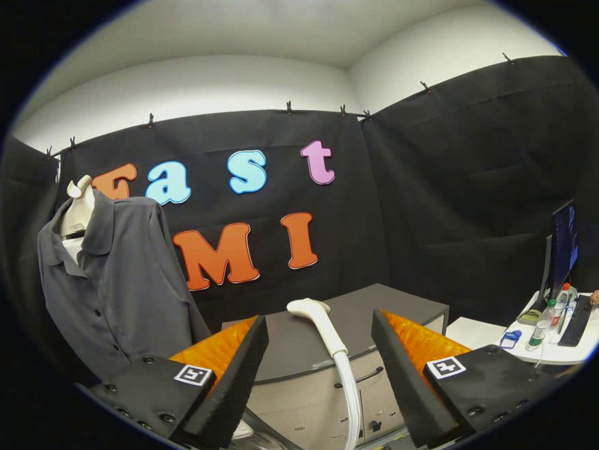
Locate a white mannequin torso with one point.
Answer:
(78, 210)

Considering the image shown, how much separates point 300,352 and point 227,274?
713 millimetres

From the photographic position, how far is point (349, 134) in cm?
140.2

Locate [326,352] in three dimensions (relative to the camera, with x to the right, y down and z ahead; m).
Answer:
(0.051, 0.310, 0.388)

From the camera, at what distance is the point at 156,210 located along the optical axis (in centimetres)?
41.2

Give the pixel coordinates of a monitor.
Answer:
[563, 244]

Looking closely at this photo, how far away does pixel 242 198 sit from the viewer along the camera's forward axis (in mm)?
1097

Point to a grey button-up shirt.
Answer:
(113, 279)

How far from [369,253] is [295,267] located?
1.697 feet

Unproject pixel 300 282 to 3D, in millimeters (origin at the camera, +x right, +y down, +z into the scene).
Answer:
(4, 365, 1192)

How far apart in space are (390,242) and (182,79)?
2278mm

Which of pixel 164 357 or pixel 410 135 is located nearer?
pixel 164 357

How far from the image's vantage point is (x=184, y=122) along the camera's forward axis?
0.99 metres

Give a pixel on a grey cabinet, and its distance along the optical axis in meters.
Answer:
(400,303), 0.545 meters

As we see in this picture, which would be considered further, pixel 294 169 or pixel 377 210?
pixel 377 210

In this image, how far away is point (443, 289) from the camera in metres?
1.04

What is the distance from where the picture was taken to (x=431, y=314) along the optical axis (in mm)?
418

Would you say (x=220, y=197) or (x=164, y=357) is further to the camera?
(x=220, y=197)

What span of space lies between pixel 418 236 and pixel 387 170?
537 mm

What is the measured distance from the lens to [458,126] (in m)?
0.82

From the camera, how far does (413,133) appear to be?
1.10 m

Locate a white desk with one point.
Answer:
[556,353]
